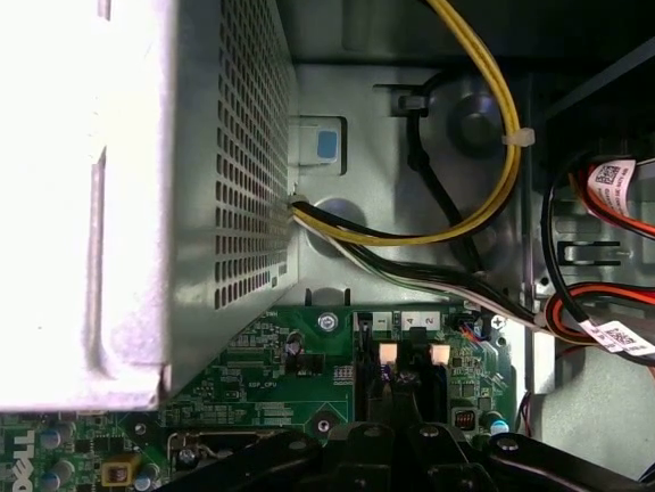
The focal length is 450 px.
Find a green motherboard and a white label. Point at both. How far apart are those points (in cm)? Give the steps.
Green motherboard: at (251, 392), depth ~ 18.8 cm
White label: at (610, 179), depth ~ 13.9 cm
Difference across the image ~ 14.9 cm
Depth difference = 18.8 - 13.9 = 4.9 cm
Straight-line distance = sqrt(difference across the image**2 + depth difference**2) = sqrt(14.9**2 + 4.9**2) = 15.7 cm
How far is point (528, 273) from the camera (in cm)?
20.3
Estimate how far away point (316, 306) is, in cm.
19.1
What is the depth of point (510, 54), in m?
0.188
